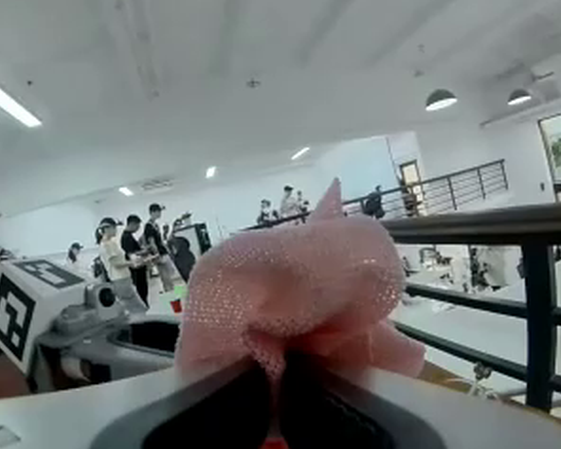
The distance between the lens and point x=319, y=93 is 4.5 metres.
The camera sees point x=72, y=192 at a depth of 3.8 metres.
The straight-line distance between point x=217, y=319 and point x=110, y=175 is 4.7 metres.
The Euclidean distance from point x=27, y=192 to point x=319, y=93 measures 5.0 metres.
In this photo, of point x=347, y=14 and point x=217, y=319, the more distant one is point x=347, y=14.
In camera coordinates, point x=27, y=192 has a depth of 3.5 metres.
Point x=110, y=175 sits 3.9 metres from the camera.
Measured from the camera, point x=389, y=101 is 4.8 metres away.
